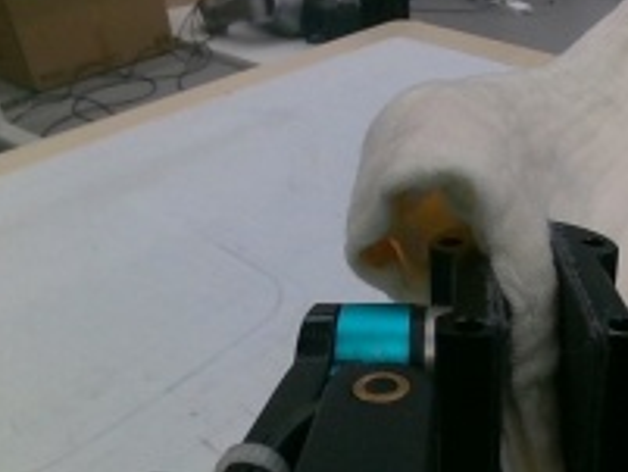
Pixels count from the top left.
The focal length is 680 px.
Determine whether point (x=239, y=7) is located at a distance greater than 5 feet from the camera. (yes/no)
Yes.
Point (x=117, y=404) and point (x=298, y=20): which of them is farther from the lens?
Point (x=298, y=20).
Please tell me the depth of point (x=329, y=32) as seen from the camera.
8.1 feet.
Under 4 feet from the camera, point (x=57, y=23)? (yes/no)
No.
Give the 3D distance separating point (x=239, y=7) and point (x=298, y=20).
0.8 feet.
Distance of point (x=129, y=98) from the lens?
7.5 feet.
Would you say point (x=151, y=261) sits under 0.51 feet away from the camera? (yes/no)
No.
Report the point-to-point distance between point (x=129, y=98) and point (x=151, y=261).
6.7 feet.
